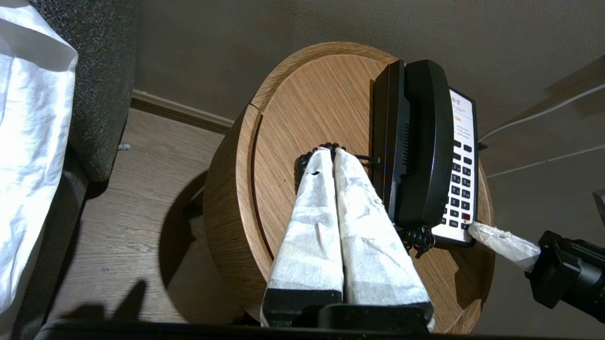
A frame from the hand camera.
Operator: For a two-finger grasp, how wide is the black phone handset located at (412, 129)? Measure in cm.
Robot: Probably around 8.6 cm.
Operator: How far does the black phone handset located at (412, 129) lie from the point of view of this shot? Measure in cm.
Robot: 35.9 cm from the camera.
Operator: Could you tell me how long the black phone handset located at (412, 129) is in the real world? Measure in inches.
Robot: I'd say 8.7 in.
